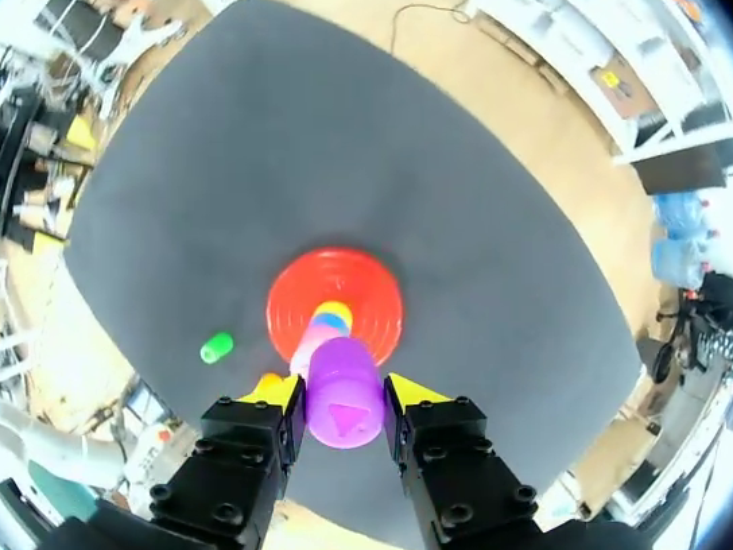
Estimate how far from the lens point (289, 295) is. In meters, please. Format: JSON -> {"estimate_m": 0.337}
does the camera sit more than 0.2 meters from point (185, 352)
Format: JSON -> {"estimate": true}
Report the depth value at point (264, 333). In meters, please. Format: JSON -> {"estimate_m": 0.364}
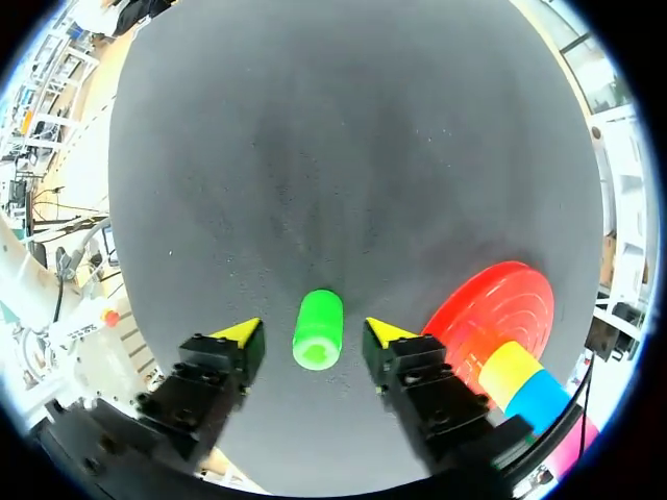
Estimate how far from the lens point (489, 282) is. In meters, please. Format: JSON -> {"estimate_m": 0.118}
does the camera sit more than 0.1 meters from point (260, 302)
Format: JSON -> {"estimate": true}
Report the depth value at point (357, 113). In meters, please. Format: JSON -> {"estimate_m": 0.123}
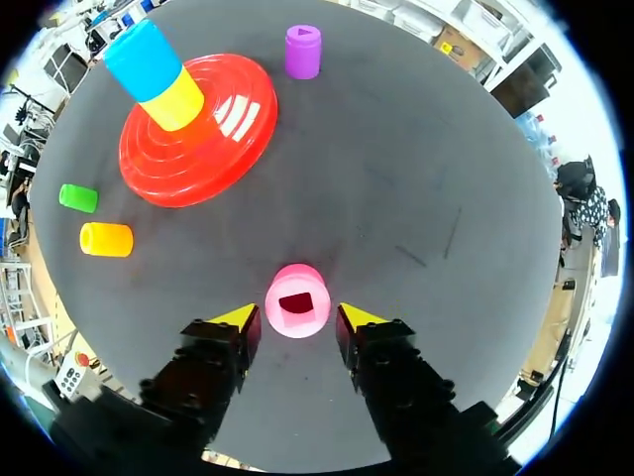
Estimate how far from the lens point (478, 169) is. In meters, please. Format: JSON -> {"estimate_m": 0.173}
does the camera sit more than 0.093 meters from point (263, 210)
Format: JSON -> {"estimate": true}
Report the depth value at point (451, 167). In meters, please. Format: JSON -> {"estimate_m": 0.171}
